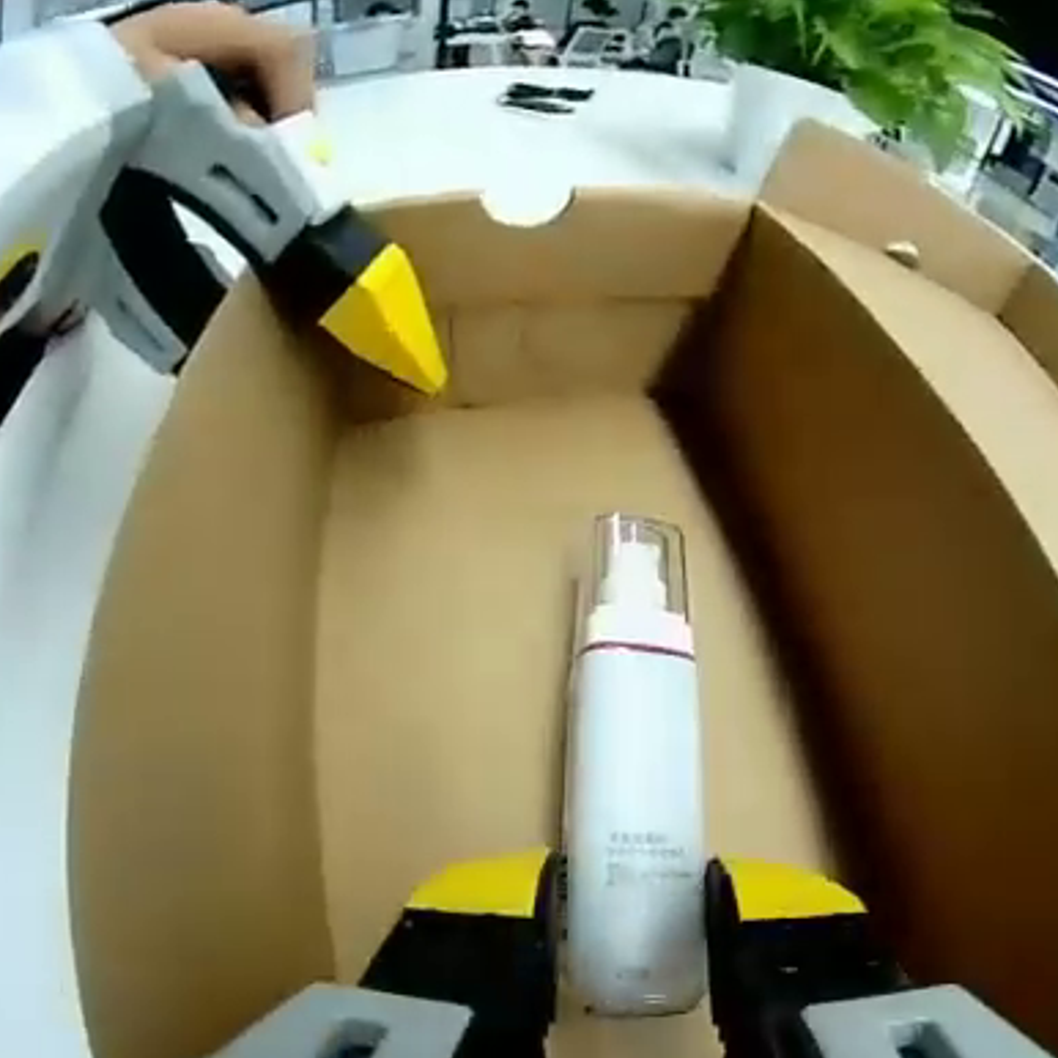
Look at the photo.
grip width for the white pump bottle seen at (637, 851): 29 mm.
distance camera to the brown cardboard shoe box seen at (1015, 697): 97 mm.
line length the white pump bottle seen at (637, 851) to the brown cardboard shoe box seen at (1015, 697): 85 mm.
